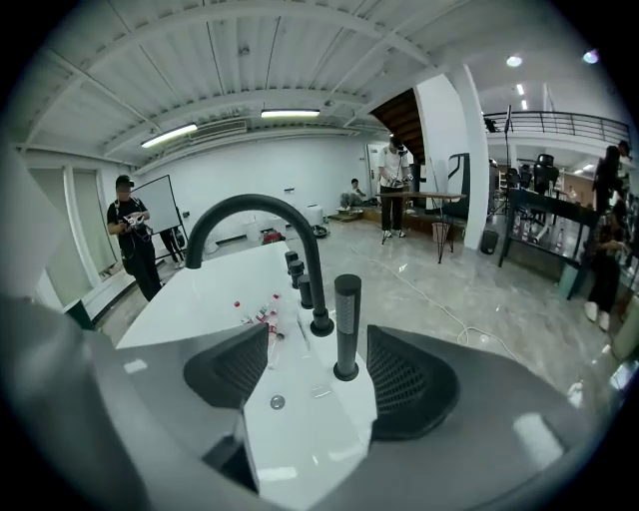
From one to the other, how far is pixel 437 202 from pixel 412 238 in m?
0.902

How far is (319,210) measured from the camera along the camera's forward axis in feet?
13.048

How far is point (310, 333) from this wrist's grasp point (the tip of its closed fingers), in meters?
0.259

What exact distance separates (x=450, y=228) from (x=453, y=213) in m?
0.484

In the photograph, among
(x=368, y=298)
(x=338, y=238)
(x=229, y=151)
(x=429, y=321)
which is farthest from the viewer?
(x=229, y=151)

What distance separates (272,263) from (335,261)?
113.2 cm

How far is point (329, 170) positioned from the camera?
14.309ft

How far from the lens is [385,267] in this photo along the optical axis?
1.624 metres

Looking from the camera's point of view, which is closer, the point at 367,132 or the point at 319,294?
the point at 319,294

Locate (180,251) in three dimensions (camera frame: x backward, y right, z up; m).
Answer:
(-2.519, -2.852, -0.008)

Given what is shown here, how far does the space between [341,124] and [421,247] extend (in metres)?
4.174

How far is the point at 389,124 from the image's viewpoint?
119.11 inches

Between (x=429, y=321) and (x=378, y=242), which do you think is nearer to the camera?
(x=429, y=321)

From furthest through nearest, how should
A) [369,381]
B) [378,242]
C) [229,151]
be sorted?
[229,151] > [378,242] > [369,381]

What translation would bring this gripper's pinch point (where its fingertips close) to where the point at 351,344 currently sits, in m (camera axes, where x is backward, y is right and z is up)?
(-0.077, 0.055, -0.076)

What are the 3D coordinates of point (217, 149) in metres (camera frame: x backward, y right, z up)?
(-3.095, -2.617, 2.673)

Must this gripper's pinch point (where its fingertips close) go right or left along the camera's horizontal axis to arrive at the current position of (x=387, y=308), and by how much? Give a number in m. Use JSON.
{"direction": "right", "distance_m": 0.564}

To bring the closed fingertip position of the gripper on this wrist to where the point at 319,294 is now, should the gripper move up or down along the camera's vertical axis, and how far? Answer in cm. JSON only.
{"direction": "down", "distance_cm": 3.2}

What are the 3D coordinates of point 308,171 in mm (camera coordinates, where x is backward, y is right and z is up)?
(-4156, -257, 2354)

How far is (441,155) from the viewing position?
1.946 metres

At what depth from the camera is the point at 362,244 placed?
7.867 ft

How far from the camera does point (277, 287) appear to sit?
0.980 m

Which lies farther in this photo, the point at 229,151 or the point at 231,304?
the point at 229,151

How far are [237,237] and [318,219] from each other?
7.831 ft

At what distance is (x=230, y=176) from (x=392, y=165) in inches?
151.48

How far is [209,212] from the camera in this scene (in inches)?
6.91

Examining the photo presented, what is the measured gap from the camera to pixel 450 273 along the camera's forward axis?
4.105ft
